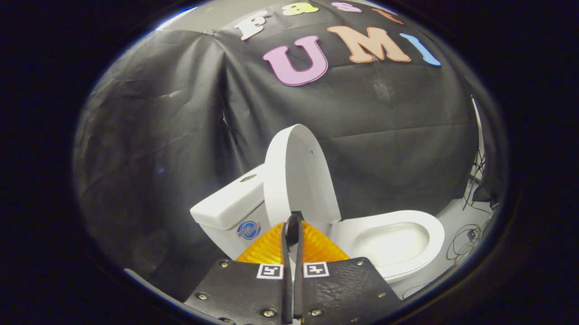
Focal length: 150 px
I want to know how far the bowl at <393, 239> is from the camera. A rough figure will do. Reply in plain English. The scene depth at the bowl at <393, 239> is 37 cm.
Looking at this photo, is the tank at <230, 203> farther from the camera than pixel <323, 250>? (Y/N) Y.
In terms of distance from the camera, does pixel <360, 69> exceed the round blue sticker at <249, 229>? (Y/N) Y.
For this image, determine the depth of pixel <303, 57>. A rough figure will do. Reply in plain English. From the look of it, pixel <303, 57> is 54 cm from the camera.
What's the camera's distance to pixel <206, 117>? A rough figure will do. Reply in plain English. From the lens, pixel <206, 117> is about 49 cm away.
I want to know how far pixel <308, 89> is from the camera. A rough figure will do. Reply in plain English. Looking through the camera, pixel <308, 89> is about 62 cm away.
